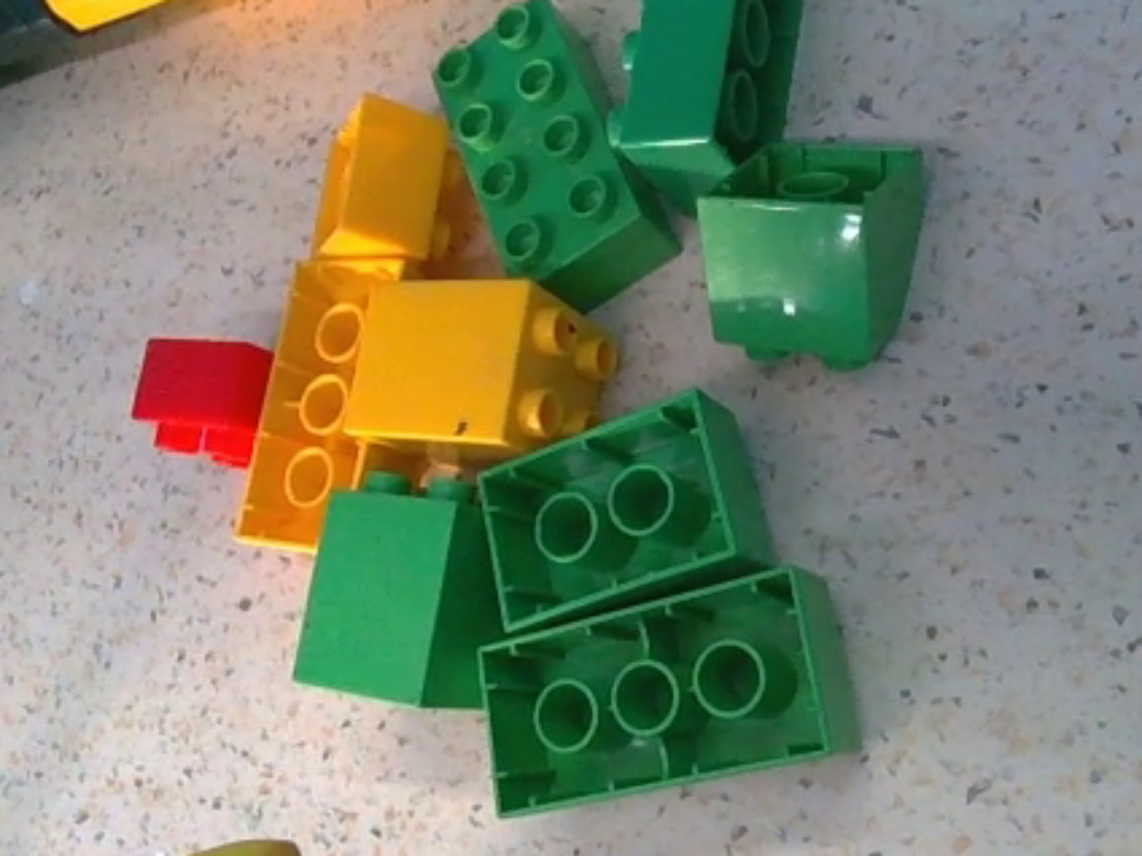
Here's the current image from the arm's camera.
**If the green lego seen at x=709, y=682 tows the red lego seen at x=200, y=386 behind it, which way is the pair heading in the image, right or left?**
right

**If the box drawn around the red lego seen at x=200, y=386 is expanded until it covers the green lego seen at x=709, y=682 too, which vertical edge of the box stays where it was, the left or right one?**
left

